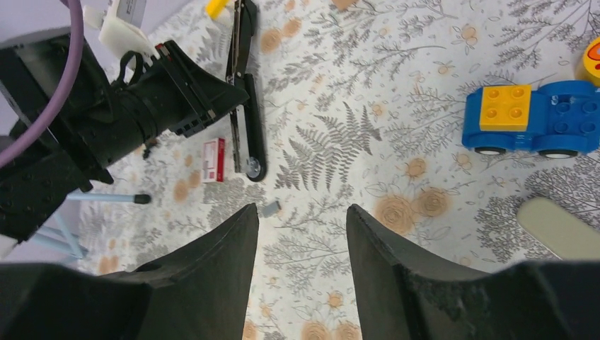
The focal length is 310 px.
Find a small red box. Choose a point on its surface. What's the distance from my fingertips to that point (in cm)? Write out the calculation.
Where the fingertips would meet: pixel (301, 211), depth ≈ 14.9 cm
Small red box: pixel (214, 159), depth ≈ 46.7 cm
Ahead = object depth - fingertip depth = 46.7 - 14.9 = 31.8 cm
Right of the fingertips ≈ -13.5 cm
Down from the fingertips ≈ -3.9 cm
Straight-line distance = √(ahead² + right² + down²) = √(31.8² + (-13.5)² + (-3.9)²) = 34.8 cm
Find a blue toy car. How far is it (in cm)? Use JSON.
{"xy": [528, 121], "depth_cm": 23.2}
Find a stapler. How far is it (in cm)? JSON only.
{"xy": [248, 134], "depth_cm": 42.1}
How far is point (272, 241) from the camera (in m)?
0.41
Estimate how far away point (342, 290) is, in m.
0.35
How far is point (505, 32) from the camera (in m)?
0.29
